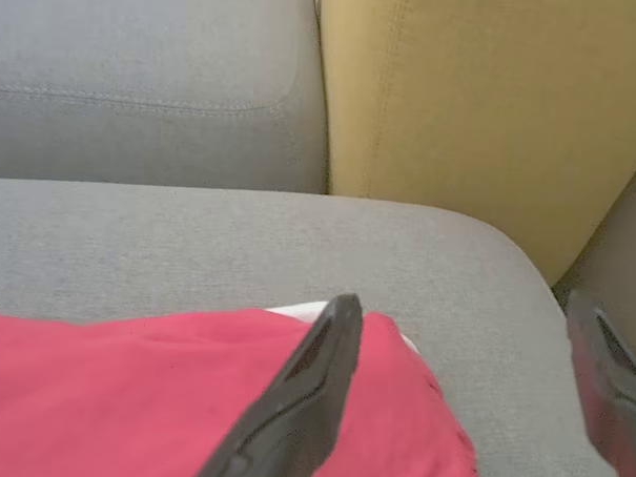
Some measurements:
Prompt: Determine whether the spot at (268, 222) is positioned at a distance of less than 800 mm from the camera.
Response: yep

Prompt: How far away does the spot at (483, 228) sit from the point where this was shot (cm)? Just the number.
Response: 41

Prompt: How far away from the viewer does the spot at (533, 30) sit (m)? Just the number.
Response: 0.35

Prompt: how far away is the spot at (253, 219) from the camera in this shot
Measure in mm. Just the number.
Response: 371

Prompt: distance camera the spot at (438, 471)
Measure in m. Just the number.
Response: 0.20

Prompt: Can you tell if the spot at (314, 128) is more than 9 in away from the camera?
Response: yep

